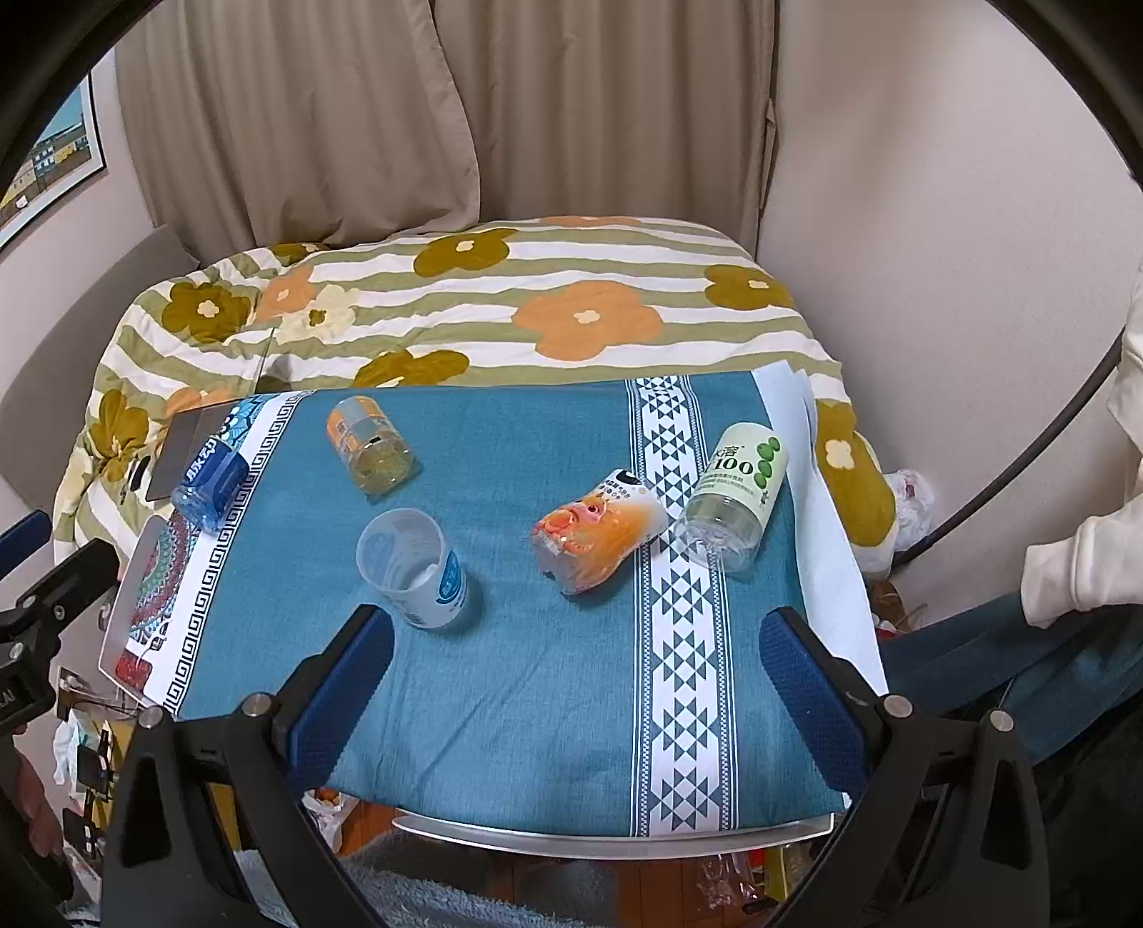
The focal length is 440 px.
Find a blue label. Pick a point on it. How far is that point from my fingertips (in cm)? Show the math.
Where the fingertips would meet: at (577, 607), depth ~ 12.9 cm
Blue label: at (450, 581), depth ~ 26.9 cm
Ahead = object depth - fingertip depth = 26.9 - 12.9 = 14.0 cm
Right of the fingertips ~ -8.0 cm
Down from the fingertips ~ 2.4 cm
Distance = sqrt(ahead**2 + right**2 + down**2) = sqrt(14.0**2 + (-8.0)**2 + 2.4**2) = 16.3 cm
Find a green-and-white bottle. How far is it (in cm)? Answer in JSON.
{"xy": [728, 510], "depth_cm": 28.8}
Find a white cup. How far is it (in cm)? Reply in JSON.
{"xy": [406, 559], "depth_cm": 30.1}
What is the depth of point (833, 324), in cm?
88.6
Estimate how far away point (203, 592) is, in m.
0.306
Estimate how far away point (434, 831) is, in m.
0.199
